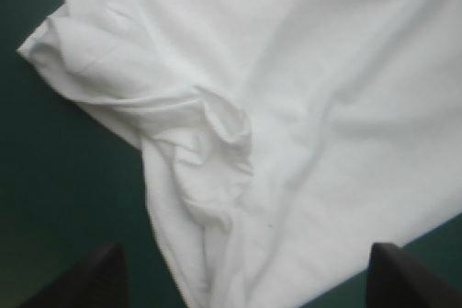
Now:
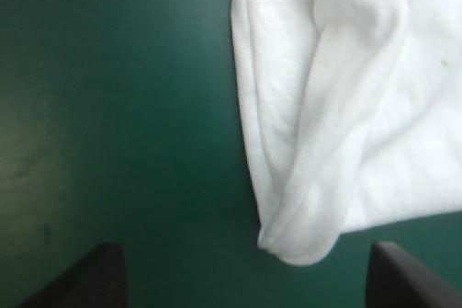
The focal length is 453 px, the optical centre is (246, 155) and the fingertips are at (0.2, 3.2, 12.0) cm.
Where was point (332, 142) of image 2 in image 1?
[223, 290]
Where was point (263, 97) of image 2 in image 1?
[185, 274]
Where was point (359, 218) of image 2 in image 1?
out of view
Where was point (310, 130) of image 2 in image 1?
[212, 286]
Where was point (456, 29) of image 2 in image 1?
[269, 207]
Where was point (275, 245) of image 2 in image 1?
out of view
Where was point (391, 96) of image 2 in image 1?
[250, 251]
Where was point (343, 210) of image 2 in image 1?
out of view
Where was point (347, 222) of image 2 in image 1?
out of view
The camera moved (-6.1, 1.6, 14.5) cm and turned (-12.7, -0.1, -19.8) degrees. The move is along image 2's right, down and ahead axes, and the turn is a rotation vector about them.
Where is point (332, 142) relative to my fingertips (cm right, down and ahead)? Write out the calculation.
Same point in image 1: (223, 290)
Lens distortion: small
Without the rotation = (223, 290) rotated by (12.7, 0.1, 19.8) degrees = (199, 173)
Shift in x = 199 - 332 = -133 px
Pixels from centre = 199 - 246 = -47 px
Depth = (focal length × move right - pixels from centre × move ahead) / shift = (453 × (-6.1) - (-47) × 14.5) / (-133) = (-2763.3 - (-681.5)) / (-133) = -2081.8 / (-133) = 15.7 cm
Right of the camera = (x - centre x) × depth / focal length = (332 - 246) × 15.7 / 453 = 3.0 cm
Down from the camera = (y - centre y) × depth / focal length = (142 - 155) × 15.7 / 453 = -0.5 cm
Offset = (right, down, depth) - fingertips = (3.0, -0.5, 15.7) - (0.2, 3.2, 12.0) = (2.8, -3.7, 3.7) cm
If I closed now, would that point be between the fingertips? no
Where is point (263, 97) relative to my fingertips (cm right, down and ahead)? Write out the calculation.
Same point in image 1: (185, 274)
Lens distortion: small
Without the rotation = (185, 274) rotated by (12.7, 0.1, 19.8) degrees = (169, 146)
Shift in x = 169 - 263 = -94 px
Pixels from centre = 169 - 246 = -77 px
Depth = (focal length × move right - pixels from centre × move ahead) / shift = (453 × (-6.1) - (-77) × 14.5) / (-94) = (-2763.3 - (-1116.5)) / (-94) = -1646.8 / (-94) = 17.5 cm
Right of the camera = (x - centre x) × depth / focal length = (263 - 246) × 17.5 / 453 = 0.7 cm
Down from the camera = (y - centre y) × depth / focal length = (97 - 155) × 17.5 / 453 = -2.2 cm
Offset = (right, down, depth) - fingertips = (0.7, -2.2, 17.5) - (0.2, 3.2, 12.0) = (0.5, -5.4, 5.5) cm
If I closed now, would that point be between the fingertips? no
